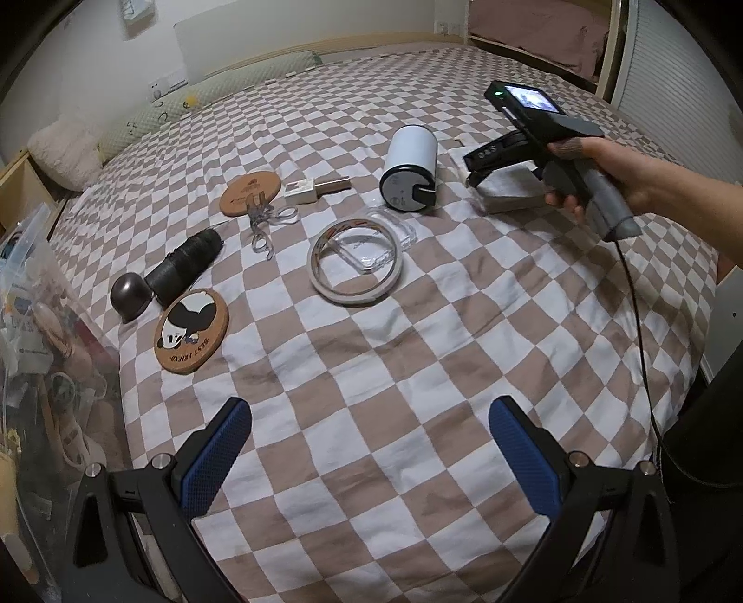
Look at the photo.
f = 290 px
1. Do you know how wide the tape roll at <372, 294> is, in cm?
About 9.0 cm, judging by the image.
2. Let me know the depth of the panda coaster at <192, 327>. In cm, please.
The panda coaster at <192, 327> sits about 24.6 cm away.
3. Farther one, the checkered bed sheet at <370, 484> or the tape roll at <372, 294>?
The tape roll, it's more distant.
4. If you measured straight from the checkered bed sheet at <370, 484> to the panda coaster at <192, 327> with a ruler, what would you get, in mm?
I get 219 mm.
